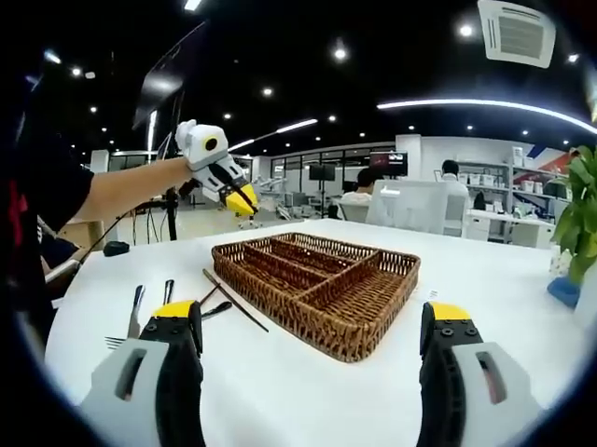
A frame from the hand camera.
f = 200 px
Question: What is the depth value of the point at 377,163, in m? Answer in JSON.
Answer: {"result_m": 2.99}

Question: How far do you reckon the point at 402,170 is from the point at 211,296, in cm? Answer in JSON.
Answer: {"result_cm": 303}

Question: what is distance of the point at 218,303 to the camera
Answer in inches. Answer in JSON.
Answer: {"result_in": 11}

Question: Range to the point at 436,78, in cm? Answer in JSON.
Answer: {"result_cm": 203}

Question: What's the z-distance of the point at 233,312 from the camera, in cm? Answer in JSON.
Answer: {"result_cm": 26}

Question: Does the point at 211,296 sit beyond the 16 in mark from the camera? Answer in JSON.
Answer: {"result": false}

